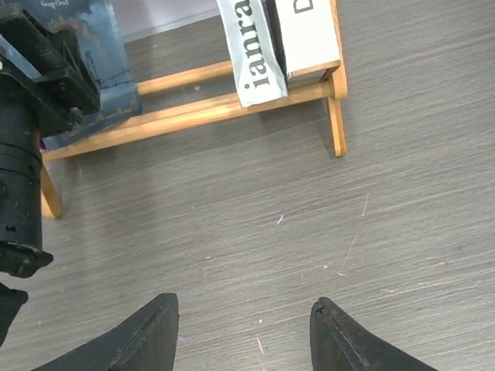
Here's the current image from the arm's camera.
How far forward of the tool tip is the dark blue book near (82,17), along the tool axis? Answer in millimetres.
396 millimetres.
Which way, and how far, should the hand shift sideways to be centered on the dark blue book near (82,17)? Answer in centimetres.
17 centimetres to the left.
